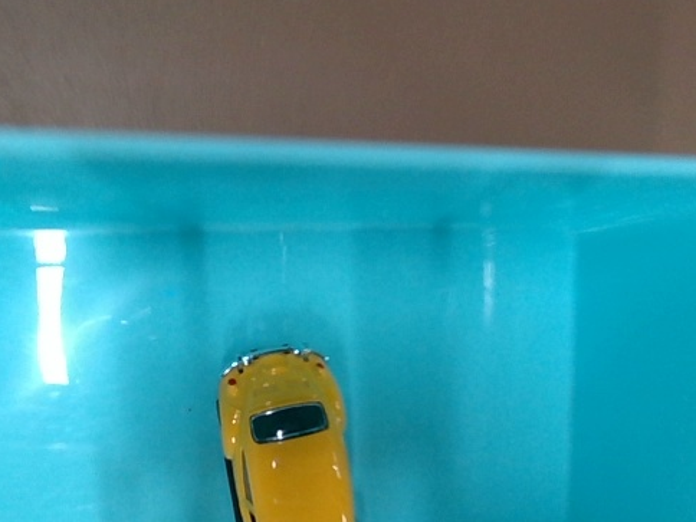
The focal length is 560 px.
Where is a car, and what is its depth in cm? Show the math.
Pixel: (292, 489)
Opposite edges: (232, 496), (350, 476)
Apparent size = √((350 − 232)² + (496 − 476)²) = 120 px
Actual size ≈ 3.5 cm
Depth = focal length × actual size / apparent size = 560 × 3.5 / 120 = 16.3 cm
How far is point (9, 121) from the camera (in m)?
0.154
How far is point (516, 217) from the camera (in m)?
0.187
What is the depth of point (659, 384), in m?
0.188
